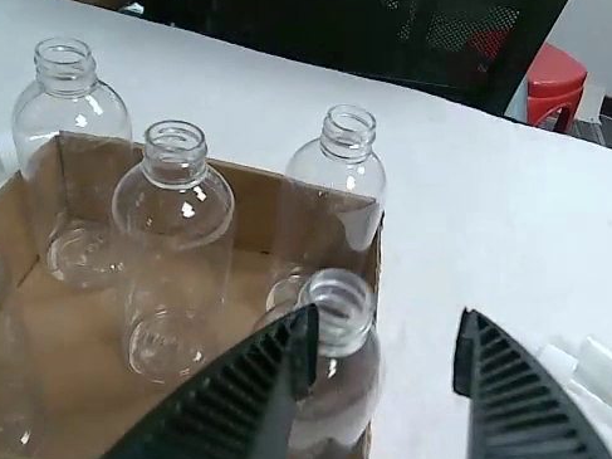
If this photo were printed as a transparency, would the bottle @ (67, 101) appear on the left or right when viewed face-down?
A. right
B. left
A
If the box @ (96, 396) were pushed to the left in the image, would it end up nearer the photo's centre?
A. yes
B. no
B
